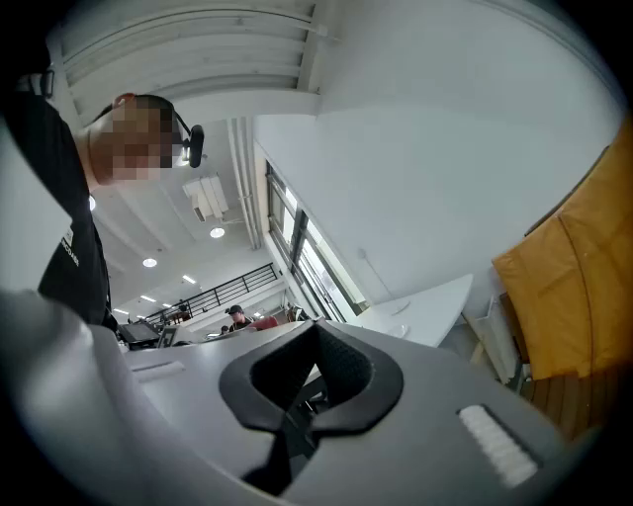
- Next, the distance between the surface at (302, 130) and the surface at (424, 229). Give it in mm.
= 1534
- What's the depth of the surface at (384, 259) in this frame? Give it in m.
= 1.162
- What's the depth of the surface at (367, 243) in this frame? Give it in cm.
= 125.8
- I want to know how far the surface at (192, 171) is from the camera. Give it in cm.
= 322.9
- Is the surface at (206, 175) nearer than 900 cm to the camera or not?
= Yep
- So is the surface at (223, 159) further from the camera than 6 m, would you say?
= Nope
